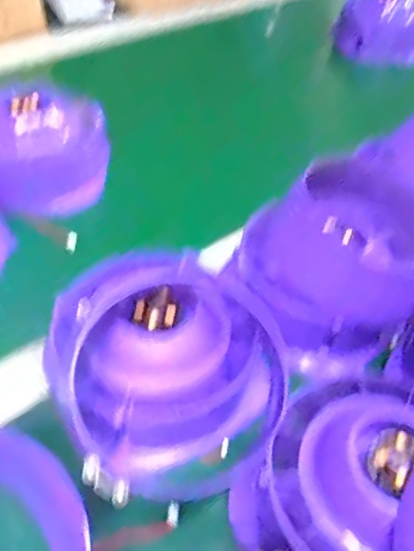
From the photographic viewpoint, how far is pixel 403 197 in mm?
391

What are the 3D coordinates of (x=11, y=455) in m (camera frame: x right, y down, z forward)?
(-0.098, 0.091, 0.256)

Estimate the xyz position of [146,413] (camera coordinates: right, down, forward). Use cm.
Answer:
(-3.5, 8.0, 29.6)

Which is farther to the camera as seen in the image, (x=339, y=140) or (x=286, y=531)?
(x=339, y=140)

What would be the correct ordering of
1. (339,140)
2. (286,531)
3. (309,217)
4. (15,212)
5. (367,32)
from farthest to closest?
(339,140)
(367,32)
(15,212)
(309,217)
(286,531)

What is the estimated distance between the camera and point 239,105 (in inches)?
48.73

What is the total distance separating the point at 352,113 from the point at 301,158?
0.748 feet

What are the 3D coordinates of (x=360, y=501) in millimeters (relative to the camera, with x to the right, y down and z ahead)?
(75, 111, 246)

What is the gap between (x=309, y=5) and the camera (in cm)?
92.1

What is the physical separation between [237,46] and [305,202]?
88.1 cm

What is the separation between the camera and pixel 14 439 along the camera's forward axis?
25.4 cm

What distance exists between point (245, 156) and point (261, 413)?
108.5 cm

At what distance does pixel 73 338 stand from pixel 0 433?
0.219ft

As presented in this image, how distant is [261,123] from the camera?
4.024 ft

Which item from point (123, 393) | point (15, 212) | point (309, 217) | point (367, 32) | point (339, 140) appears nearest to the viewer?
point (123, 393)

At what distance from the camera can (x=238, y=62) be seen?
45.85 inches

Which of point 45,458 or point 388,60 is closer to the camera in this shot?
point 45,458

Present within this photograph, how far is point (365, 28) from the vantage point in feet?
2.560

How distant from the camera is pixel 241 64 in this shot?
116.1cm

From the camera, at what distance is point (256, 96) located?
1.186 metres

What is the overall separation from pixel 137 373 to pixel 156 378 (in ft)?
0.038

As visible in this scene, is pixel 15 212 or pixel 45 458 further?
pixel 15 212

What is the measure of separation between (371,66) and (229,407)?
29.06 inches
